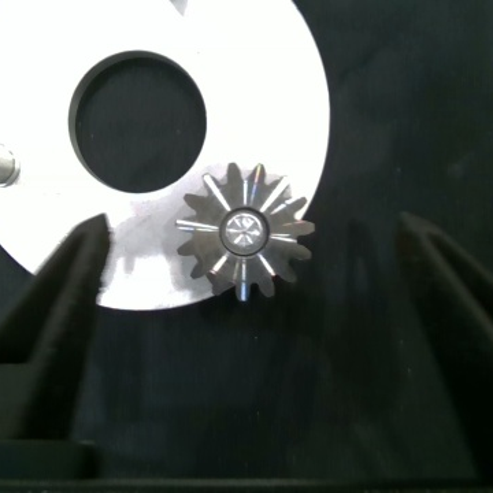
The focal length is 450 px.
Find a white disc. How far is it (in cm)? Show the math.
Location: (43, 41)
Endpoints: (14, 154), (325, 154)
Span in the image = 325 - 14 = 311 px
True span ~ 11.4 cm
Depth = focal length * true span / span in the image = 450 * 11.4 / 311 = 16.5 cm
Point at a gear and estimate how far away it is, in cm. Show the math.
Location: (247, 230)
Endpoints: (206, 194), (294, 281)
Span in the image = sqrt((294 - 206)**2 + (281 - 194)**2) = 124 px
True span ~ 3.8 cm
Depth = focal length * true span / span in the image = 450 * 3.8 / 124 = 13.8 cm
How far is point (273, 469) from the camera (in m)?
0.178
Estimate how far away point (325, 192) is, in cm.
16.8
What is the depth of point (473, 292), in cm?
9.5
